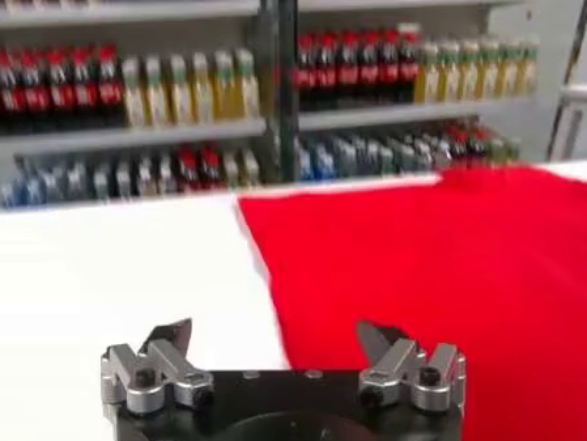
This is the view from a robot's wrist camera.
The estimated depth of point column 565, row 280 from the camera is 16 inches.
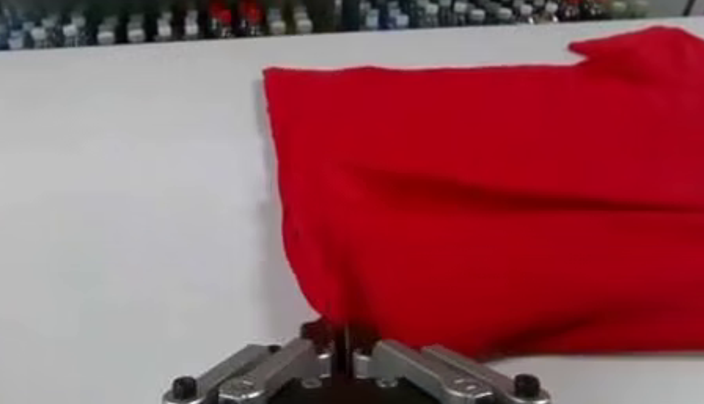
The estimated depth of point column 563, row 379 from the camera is 9 inches.
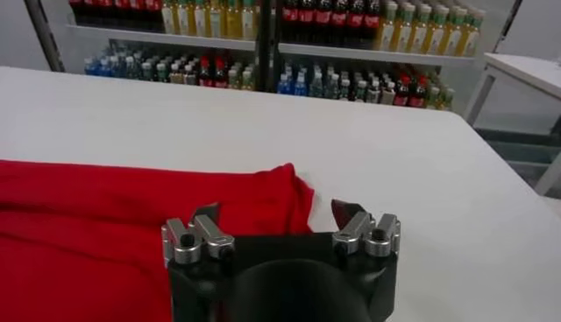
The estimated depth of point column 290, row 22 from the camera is 51 inches.
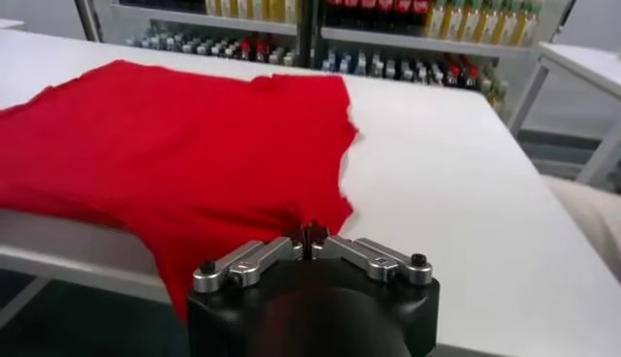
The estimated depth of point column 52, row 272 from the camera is 12 inches.
